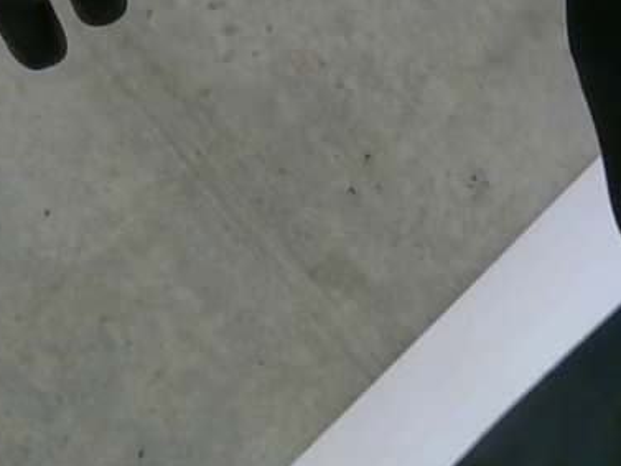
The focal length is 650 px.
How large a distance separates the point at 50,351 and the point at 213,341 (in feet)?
0.465

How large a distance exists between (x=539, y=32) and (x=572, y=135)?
122 mm

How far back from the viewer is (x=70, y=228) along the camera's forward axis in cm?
57.3

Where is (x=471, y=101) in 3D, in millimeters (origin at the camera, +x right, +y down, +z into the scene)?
(172, -141, 690)

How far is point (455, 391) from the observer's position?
0.474 meters

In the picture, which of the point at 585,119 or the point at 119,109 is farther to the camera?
the point at 585,119

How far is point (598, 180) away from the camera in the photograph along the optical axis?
64.5 centimetres

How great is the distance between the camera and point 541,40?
2.367 ft

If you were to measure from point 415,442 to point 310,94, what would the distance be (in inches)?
13.83

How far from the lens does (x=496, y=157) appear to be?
0.689 metres

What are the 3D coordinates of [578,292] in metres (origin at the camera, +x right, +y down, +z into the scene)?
(0.189, 0.042, 0.462)

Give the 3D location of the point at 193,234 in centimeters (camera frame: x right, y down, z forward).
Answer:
(-10.9, 0.1, 60.0)

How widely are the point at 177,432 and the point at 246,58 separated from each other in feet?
1.178

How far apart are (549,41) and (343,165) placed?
28.8cm

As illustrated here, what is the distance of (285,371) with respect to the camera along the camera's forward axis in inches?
23.90

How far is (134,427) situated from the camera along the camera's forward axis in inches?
22.35

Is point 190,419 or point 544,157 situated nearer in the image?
point 190,419

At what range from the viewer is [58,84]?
585 mm

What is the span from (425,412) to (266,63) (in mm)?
363

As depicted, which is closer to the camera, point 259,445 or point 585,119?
point 259,445

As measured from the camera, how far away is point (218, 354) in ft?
1.946
